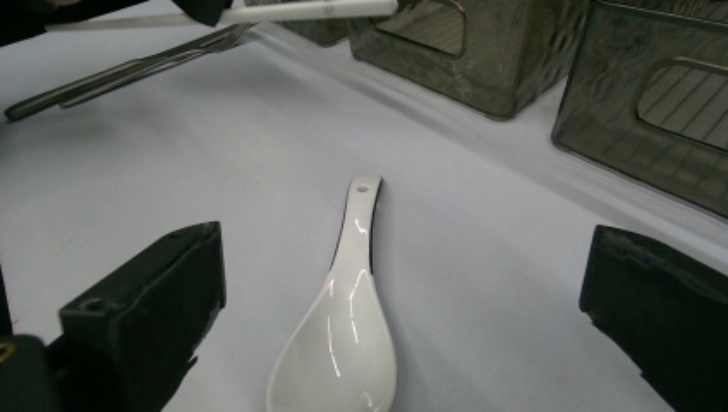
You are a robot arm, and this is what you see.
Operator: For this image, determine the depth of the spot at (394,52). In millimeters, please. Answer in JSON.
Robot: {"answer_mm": 263}
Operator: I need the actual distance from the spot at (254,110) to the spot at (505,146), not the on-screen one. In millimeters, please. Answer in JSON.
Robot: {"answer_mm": 175}
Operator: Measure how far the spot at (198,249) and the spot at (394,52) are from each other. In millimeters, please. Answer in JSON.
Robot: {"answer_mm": 230}
